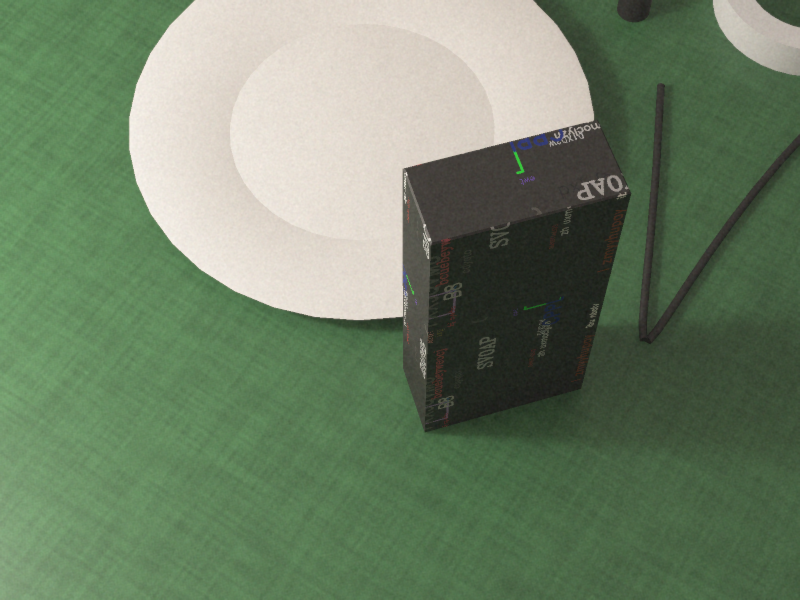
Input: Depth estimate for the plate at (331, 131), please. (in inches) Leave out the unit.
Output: 32.3
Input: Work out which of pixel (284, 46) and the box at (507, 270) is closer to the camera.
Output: box at (507, 270)
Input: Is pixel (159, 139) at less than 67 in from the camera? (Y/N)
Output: Y
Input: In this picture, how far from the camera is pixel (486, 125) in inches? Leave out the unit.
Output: 32.3
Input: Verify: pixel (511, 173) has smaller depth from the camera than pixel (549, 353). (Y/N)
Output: Y
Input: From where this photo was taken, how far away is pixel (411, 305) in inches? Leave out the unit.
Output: 26.0
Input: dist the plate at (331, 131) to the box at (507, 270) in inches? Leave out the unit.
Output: 9.7
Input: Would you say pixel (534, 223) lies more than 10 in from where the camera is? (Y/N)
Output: Y
